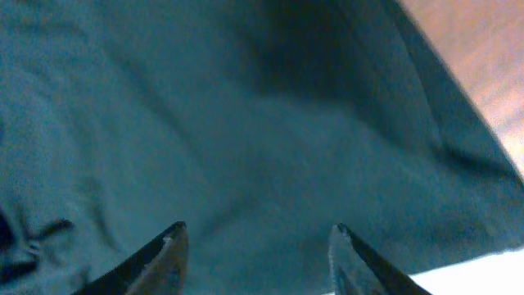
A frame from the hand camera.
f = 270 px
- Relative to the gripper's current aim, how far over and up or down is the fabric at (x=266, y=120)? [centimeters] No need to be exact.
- 0cm to the right and 2cm up, then it's aligned.
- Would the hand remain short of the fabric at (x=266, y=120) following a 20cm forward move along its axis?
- no
